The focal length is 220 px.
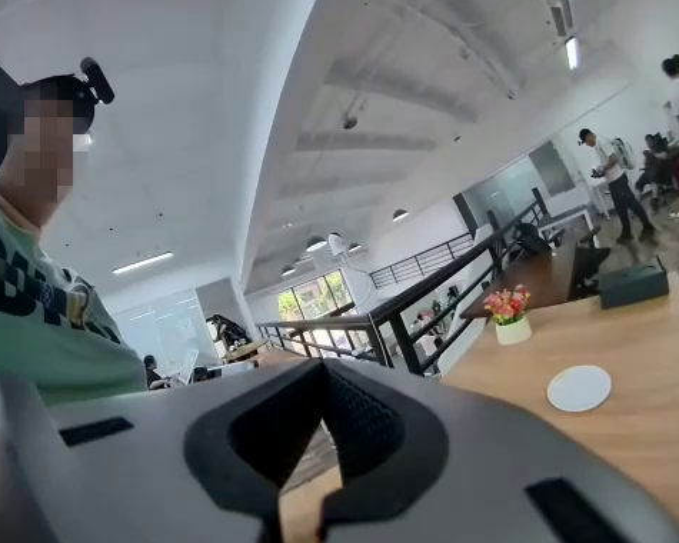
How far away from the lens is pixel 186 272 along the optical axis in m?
4.42

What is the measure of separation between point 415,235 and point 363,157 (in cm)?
360.1

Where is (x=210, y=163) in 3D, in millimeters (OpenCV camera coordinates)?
(-2029, -1700, 2852)

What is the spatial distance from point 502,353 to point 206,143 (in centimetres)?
368.7

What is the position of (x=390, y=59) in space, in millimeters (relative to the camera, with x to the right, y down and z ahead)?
(759, -2878, 2169)

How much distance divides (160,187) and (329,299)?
6.21 metres

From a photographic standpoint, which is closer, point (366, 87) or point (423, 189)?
point (366, 87)

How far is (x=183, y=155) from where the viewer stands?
2.42 m

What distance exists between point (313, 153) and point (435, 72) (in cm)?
261.6

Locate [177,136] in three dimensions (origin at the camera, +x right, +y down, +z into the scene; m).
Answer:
(-2.084, -1.738, 2.072)

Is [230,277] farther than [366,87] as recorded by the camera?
Yes

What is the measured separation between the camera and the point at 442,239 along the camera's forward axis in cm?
672.4

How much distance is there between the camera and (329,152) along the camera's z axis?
4.00 metres

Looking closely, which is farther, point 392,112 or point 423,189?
point 423,189

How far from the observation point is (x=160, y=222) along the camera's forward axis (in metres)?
3.55

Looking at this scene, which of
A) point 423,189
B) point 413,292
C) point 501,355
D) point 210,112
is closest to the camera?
point 501,355

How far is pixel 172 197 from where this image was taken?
10.270 feet

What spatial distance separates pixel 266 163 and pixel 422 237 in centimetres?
675.3

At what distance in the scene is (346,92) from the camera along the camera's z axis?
2577mm

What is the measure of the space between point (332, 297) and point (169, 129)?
22.605 feet

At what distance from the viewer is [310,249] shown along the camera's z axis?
491.4 centimetres

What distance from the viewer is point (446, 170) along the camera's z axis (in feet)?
19.06

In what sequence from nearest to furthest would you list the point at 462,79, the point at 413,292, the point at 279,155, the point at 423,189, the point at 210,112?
the point at 413,292 < the point at 279,155 < the point at 210,112 < the point at 462,79 < the point at 423,189
